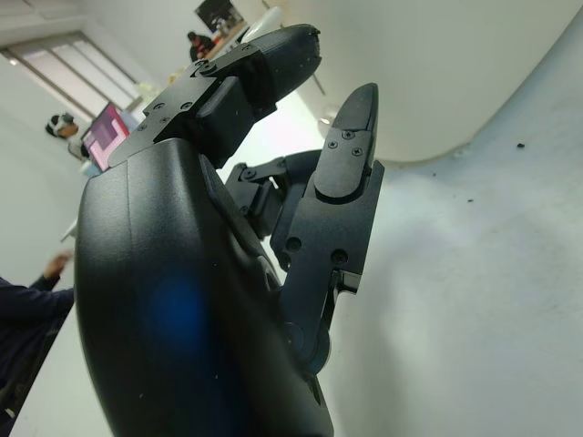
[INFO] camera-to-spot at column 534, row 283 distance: 102 millimeters
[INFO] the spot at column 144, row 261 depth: 43 millimeters
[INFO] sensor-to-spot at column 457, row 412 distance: 95 millimeters
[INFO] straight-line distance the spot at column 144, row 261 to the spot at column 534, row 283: 134 millimeters
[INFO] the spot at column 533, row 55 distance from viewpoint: 146 millimeters
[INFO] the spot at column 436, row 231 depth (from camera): 140 millimeters
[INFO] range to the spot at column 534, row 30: 139 millimeters
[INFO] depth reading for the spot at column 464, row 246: 127 millimeters
